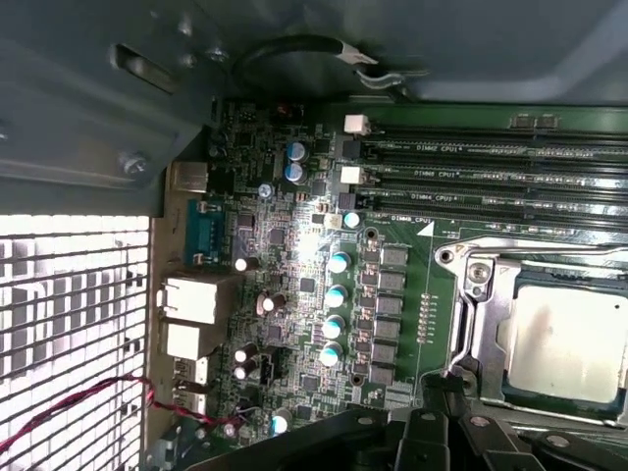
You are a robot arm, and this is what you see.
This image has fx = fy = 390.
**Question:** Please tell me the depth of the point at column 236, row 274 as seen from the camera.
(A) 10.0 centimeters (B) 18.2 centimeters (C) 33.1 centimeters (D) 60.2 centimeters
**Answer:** B

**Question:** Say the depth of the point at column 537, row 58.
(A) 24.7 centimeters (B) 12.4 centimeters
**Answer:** B

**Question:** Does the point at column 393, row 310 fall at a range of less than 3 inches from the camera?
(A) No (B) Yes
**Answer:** A

